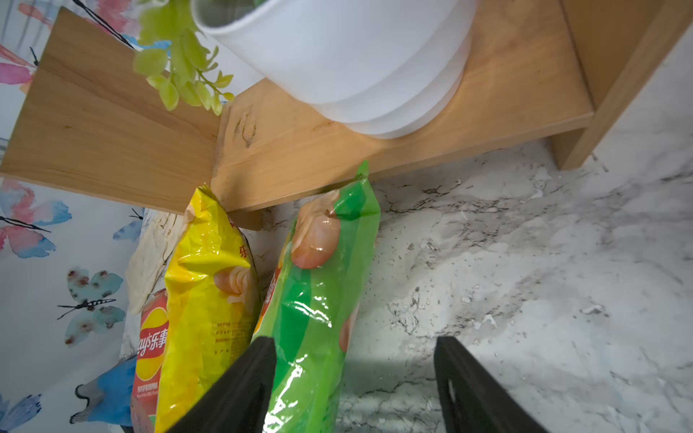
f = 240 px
> Vertical direction only, in the image: which way is the white flower pot located at (369, 59) from the green bag located at (326, 257), up or down?
Up
> Horizontally, is the green bag located at (326, 257) to the left or right of the gripper in the frame?
Left
